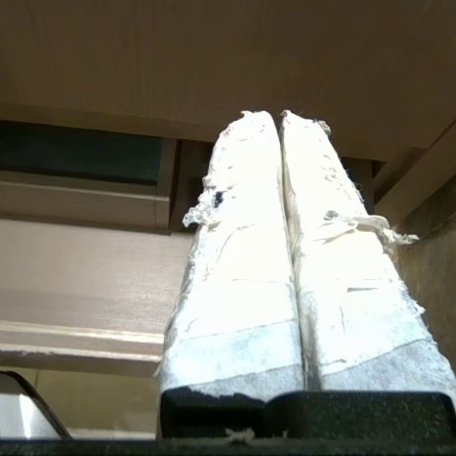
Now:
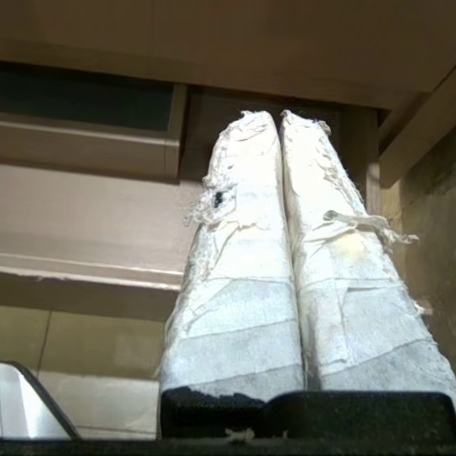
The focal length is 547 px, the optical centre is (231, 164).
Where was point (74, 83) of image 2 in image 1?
[62, 130]
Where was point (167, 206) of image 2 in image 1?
[160, 257]
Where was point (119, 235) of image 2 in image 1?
[108, 291]
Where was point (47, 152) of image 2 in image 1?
[33, 206]
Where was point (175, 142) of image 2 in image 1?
[165, 198]
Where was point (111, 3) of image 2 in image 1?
[94, 68]
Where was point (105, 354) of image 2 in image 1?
[95, 407]
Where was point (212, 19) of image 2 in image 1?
[199, 82]
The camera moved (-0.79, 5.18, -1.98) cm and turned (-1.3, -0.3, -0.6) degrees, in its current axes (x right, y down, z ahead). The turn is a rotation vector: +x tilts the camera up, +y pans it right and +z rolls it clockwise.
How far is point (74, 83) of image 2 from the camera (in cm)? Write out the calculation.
In image 1: (62, 130)
Lens distortion: small
With the camera's turn undone = (62, 130) rotated by (1.3, 0.3, 0.6) degrees = (65, 116)
Parallax in y = 116 - 83 = 33 px
Pixels from centre = 116 - 164 = -48 px
Depth = (focal length × move down - pixels from centre × move ahead) / parallax = (547 × 5.18 - (-48) × (-1.98)) / 33 = (2833.46 - 95.04) / 33 = 2738.42 / 33 = 83.0 cm
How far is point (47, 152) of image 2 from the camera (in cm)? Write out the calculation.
In image 1: (33, 206)
Lens distortion: small
With the camera's turn undone = (33, 206) rotated by (1.3, 0.3, 0.6) degrees = (36, 191)
Parallax in y = 191 - 152 = 39 px
Pixels from centre = 191 - 164 = 27 px
Depth = (focal length × move down - pixels from centre × move ahead) / parallax = (547 × 5.18 - 27 × (-1.98)) / 39 = (2833.46 - (-53.46)) / 39 = 2886.92 / 39 = 74.0 cm
